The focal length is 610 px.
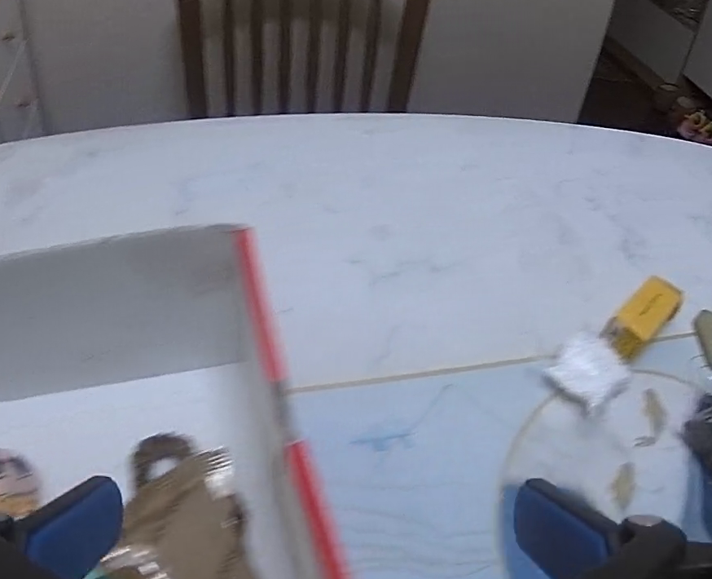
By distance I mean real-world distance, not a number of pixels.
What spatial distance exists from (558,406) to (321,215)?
8.89 inches

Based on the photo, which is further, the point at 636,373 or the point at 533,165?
the point at 533,165

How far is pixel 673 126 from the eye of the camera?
2322mm

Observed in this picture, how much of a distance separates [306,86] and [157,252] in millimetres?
927

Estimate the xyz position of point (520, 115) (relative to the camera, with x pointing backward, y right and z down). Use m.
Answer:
(-1.427, 0.409, -0.434)

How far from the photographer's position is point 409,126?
22.58 inches

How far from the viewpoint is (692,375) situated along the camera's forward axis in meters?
0.401

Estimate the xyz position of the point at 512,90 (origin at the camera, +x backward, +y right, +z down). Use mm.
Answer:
(-1361, 372, -476)

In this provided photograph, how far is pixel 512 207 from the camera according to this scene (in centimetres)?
50.5

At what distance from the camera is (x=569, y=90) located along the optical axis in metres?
1.397

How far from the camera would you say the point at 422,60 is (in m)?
1.255

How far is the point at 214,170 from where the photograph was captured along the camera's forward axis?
0.493 m

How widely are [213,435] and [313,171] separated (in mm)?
258

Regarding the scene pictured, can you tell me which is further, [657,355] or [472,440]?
[657,355]

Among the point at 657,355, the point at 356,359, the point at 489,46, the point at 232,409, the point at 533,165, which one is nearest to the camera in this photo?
the point at 232,409

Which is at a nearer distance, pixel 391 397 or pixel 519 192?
pixel 391 397

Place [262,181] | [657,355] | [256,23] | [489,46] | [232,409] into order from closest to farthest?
[232,409] → [657,355] → [262,181] → [256,23] → [489,46]

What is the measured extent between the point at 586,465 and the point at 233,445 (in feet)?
0.690

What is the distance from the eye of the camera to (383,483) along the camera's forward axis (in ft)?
1.048

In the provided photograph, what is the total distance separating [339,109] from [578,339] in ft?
2.921

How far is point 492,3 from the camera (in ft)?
3.888

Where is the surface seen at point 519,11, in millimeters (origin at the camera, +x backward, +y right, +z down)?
(-1212, 363, -616)

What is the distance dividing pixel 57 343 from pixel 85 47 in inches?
37.43
